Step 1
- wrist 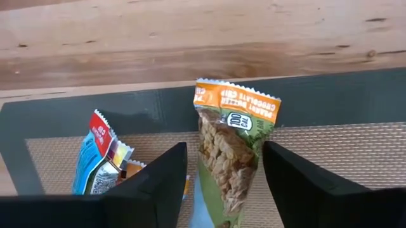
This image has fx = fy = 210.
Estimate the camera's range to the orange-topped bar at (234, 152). 8.8 centimetres
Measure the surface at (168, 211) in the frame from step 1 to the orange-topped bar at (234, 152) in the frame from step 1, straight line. 3.5 centimetres
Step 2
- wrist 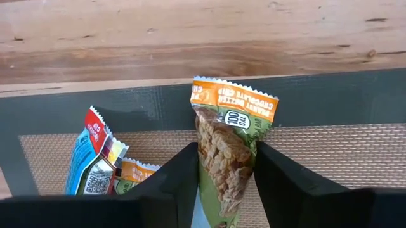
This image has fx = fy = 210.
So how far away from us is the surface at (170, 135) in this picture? 11.8 centimetres
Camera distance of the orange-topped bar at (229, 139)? 8.6 centimetres
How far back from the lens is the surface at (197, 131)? 9.3 centimetres
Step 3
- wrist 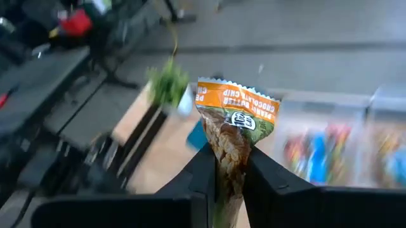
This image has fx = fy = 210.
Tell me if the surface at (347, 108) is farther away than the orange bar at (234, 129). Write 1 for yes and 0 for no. 1
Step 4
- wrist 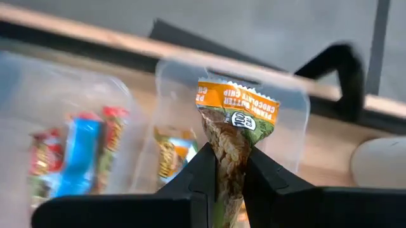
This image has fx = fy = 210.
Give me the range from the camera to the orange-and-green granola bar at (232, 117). 9.1 centimetres
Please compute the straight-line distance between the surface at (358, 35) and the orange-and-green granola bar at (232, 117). 142.3 centimetres
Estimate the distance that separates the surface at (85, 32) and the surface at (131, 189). 20.8 centimetres
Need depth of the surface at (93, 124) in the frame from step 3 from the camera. 223.9 centimetres
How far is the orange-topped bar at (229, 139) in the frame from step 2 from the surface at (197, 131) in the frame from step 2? 1.6 centimetres
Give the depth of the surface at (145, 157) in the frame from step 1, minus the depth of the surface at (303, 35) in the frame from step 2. 3.8 centimetres
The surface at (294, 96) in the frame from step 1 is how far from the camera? 10.0 centimetres
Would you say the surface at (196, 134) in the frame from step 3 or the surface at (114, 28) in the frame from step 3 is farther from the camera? The surface at (114, 28) in the frame from step 3
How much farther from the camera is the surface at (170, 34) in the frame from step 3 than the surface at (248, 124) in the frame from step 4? 281.9 centimetres
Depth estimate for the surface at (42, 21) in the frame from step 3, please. 244.4 centimetres
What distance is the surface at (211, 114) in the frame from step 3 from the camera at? 9.3 centimetres
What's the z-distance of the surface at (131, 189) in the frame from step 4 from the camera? 24.1 centimetres
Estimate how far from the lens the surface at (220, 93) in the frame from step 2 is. 9.0 centimetres
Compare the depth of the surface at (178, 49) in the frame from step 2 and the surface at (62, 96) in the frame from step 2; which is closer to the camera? The surface at (178, 49) in the frame from step 2
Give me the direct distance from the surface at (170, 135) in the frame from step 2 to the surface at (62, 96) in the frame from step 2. 7.0 centimetres
